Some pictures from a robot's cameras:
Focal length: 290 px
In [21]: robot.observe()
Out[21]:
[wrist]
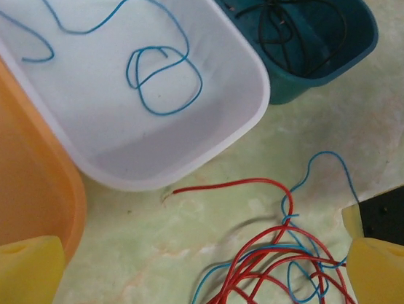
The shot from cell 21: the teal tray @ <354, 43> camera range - 12.1 inches
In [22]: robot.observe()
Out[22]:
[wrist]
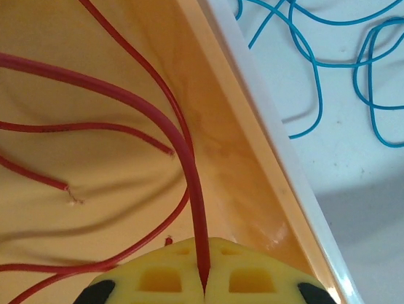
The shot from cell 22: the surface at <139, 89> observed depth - 5.5 inches
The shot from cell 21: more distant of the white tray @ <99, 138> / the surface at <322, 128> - The surface at <322, 128>
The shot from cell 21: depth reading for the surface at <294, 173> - 11.2 inches
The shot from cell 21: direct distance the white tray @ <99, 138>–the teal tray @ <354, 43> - 11.1 inches
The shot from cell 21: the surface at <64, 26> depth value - 10.3 inches
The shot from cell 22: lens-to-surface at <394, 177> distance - 6.6 inches
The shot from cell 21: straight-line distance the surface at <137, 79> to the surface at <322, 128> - 8.0 inches
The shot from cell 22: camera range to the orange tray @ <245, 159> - 3.9 inches
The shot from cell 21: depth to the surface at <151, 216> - 9.2 inches
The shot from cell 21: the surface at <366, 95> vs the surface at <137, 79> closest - The surface at <137, 79>
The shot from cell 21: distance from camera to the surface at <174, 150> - 9.9 inches
